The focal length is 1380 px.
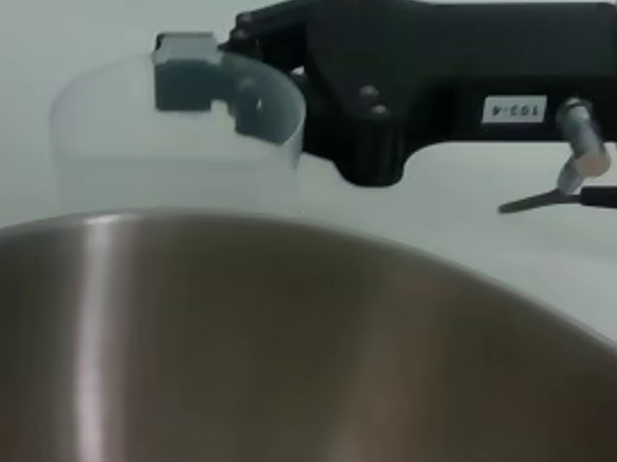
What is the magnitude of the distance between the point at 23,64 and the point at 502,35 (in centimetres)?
22.8

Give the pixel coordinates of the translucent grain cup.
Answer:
(116, 141)

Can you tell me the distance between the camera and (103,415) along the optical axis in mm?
347

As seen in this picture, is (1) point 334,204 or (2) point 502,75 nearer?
(2) point 502,75

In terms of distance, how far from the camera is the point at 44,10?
595mm

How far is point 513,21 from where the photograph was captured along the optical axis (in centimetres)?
40.9

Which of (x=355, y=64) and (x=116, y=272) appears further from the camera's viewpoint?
(x=355, y=64)

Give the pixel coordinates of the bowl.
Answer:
(298, 401)

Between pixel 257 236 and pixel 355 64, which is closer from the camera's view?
pixel 257 236

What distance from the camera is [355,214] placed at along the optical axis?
51.1cm

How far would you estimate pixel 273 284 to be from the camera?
13.74 inches

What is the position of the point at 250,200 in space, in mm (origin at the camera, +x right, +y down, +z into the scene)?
(-16, -9, 388)

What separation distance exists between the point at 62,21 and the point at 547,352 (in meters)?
0.32

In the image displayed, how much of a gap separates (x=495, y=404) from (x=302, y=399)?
48mm

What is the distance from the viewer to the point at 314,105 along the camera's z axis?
401 mm

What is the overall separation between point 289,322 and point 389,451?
40 mm

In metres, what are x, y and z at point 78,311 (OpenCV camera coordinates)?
(-0.056, 0.020, 0.335)

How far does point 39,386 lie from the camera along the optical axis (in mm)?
334

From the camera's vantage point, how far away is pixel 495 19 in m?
0.41
